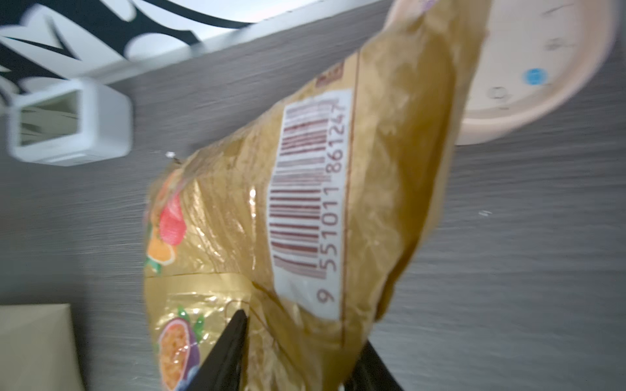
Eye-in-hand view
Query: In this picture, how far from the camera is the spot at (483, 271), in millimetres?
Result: The photo places the spot at (483, 271) at a depth of 162 mm.
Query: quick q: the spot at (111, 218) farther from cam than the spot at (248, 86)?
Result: yes
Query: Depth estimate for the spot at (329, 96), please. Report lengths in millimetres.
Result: The distance between the camera and the spot at (329, 96) comes out to 69 mm.
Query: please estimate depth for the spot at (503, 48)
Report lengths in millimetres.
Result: The photo places the spot at (503, 48) at a depth of 146 mm.
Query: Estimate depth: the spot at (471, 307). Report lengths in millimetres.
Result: The spot at (471, 307) has a depth from the camera of 161 mm.
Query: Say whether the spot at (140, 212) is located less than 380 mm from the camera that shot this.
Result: yes
